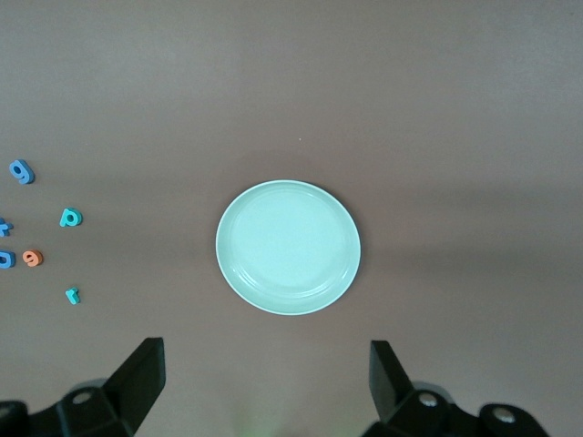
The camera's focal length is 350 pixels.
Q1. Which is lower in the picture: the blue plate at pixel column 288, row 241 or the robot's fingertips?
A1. the robot's fingertips

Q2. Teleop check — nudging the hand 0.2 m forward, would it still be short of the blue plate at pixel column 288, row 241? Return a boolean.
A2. true

